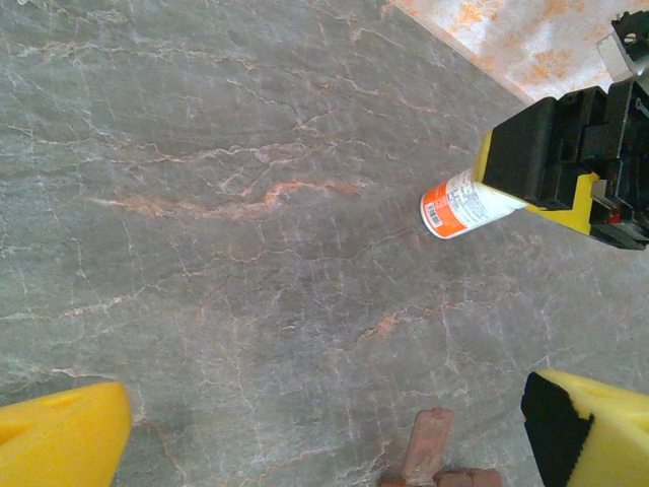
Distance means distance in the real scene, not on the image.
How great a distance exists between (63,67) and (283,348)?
187mm

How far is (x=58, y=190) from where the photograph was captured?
18.4 cm

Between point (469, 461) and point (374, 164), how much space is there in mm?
223

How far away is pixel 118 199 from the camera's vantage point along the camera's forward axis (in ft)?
0.649

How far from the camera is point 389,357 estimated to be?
0.261m

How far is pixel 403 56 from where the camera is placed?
0.393 metres

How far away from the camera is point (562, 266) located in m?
0.438

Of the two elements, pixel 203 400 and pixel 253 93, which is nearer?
pixel 203 400

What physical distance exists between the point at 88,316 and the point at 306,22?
0.277 metres

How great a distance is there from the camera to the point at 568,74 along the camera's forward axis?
53.6cm

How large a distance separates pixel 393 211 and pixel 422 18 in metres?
0.284

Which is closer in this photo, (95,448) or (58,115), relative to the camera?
(95,448)

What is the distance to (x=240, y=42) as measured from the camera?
0.912ft

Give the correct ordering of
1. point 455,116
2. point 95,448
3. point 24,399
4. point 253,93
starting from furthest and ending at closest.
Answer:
1. point 455,116
2. point 253,93
3. point 24,399
4. point 95,448

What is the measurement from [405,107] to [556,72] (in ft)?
1.023

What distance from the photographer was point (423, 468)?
0.218 meters

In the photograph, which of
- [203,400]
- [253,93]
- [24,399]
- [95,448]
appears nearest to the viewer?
[95,448]

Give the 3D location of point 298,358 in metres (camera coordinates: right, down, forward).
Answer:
(-0.012, 0.064, 0.224)

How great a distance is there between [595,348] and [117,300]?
46.2 cm

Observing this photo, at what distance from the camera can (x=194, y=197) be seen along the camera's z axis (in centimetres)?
22.1

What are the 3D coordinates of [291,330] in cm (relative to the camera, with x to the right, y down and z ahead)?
(-1.6, 4.9, 22.8)

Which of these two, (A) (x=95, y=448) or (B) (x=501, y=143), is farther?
(B) (x=501, y=143)

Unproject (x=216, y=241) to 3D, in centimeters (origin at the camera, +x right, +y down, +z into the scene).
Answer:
(-5.7, -0.1, 22.0)
